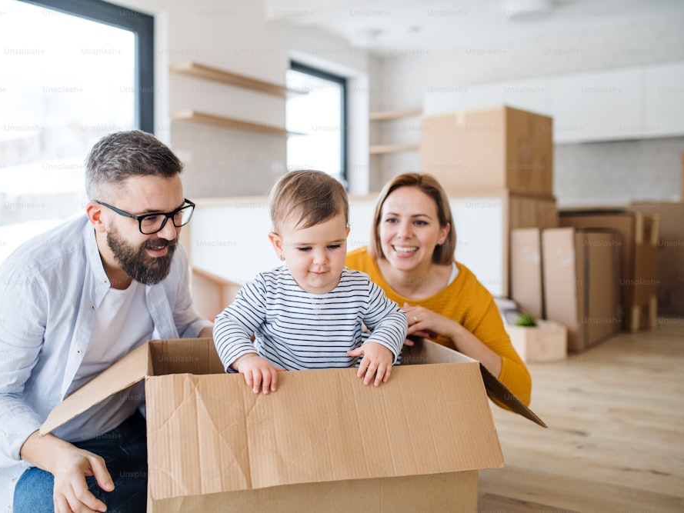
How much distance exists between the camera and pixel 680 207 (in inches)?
189

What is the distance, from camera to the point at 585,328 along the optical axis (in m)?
3.66

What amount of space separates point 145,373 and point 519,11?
16.7 feet

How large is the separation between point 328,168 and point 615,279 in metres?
3.67

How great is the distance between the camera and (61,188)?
4.46m

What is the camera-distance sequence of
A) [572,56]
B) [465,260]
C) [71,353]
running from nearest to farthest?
[71,353] → [465,260] → [572,56]

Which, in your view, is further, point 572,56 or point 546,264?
point 572,56

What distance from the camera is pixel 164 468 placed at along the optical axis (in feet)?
2.90

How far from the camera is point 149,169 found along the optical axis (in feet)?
4.11

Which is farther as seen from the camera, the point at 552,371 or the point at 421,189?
the point at 552,371

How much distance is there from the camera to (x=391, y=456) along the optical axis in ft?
3.16

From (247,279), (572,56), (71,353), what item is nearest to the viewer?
(71,353)

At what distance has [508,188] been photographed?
362 cm

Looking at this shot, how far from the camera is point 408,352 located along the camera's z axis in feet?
4.91

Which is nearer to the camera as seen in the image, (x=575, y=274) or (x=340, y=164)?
(x=575, y=274)

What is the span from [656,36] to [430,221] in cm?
521

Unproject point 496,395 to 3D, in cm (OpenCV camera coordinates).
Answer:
(30, 27, 128)

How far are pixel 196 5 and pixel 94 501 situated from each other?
4.54 metres

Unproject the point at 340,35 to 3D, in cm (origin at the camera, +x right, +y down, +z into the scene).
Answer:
(-2, -221, 651)

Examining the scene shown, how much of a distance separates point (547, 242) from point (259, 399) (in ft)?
9.37

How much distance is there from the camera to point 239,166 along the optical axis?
17.6ft

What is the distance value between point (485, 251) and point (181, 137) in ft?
8.05

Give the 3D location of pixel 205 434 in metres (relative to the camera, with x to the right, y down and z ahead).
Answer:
(-0.19, 0.25, 0.91)
